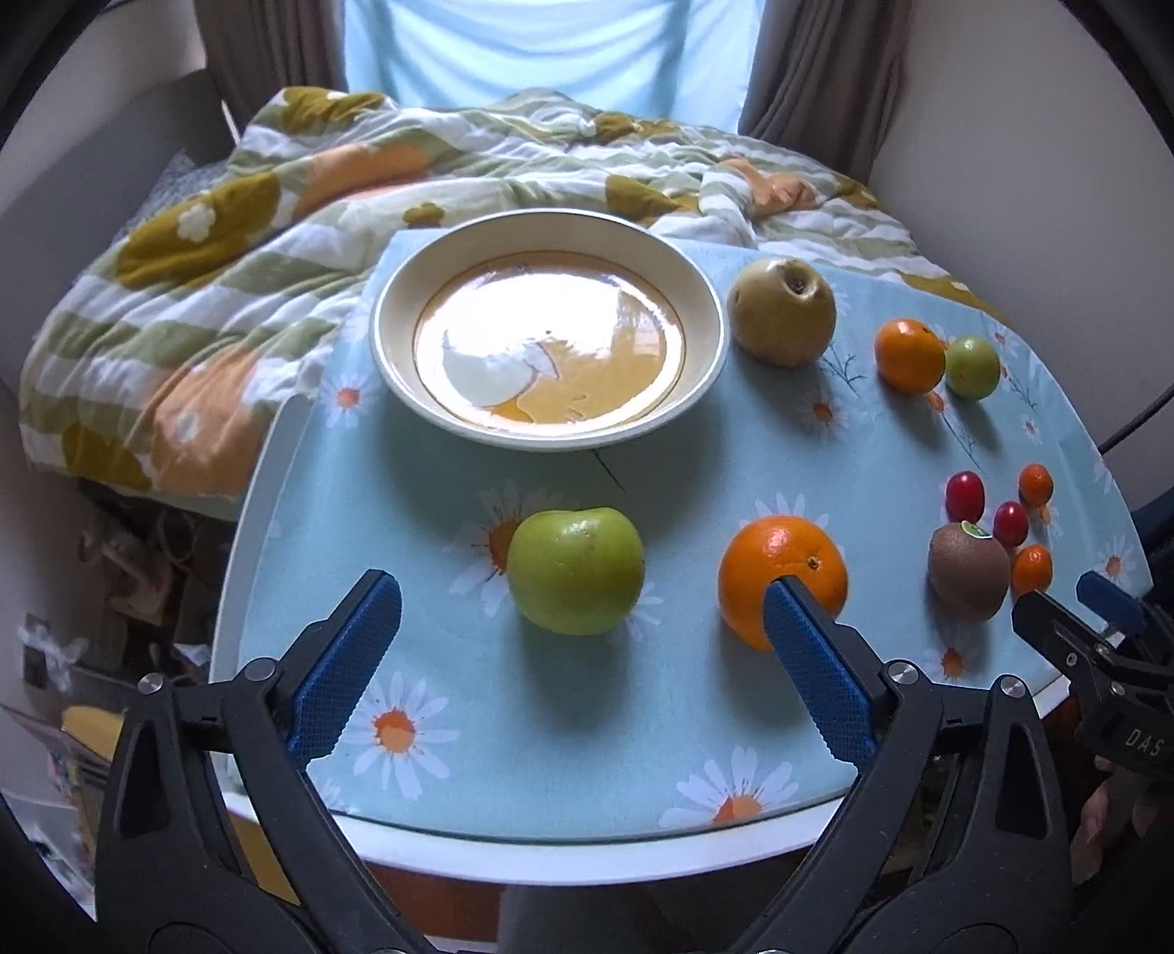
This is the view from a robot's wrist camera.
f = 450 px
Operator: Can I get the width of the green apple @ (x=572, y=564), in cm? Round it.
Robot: To fit around the green apple @ (x=572, y=564), the fingers should spread 5 centimetres.
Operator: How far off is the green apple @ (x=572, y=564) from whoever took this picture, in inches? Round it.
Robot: In camera coordinates, the green apple @ (x=572, y=564) has a depth of 6 inches.
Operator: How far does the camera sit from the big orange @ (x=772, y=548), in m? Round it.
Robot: The z-distance from the camera to the big orange @ (x=772, y=548) is 0.16 metres.
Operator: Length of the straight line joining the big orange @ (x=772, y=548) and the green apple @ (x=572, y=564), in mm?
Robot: The straight-line distance between the big orange @ (x=772, y=548) and the green apple @ (x=572, y=564) is 78 millimetres.
